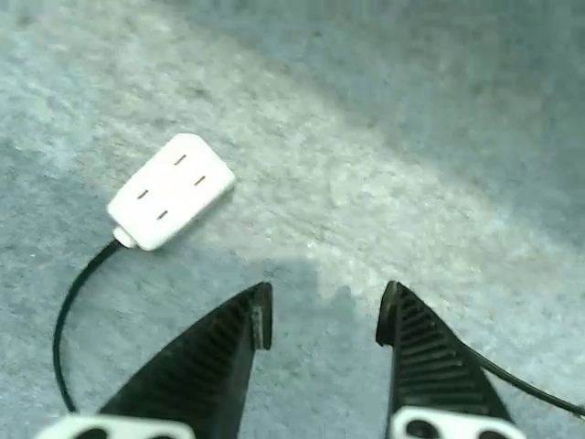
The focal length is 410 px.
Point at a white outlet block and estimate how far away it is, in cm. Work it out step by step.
Location: (171, 190)
Edges: (141, 166), (190, 222)
Span in the image = √((190 - 141)² + (222 - 166)²) = 74 px
Actual span ≈ 3.0 cm
Depth = focal length × actual span / span in the image = 410 × 3.0 / 74 = 16.6 cm
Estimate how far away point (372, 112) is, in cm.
19.2
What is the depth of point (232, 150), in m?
0.191
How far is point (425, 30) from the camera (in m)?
0.183
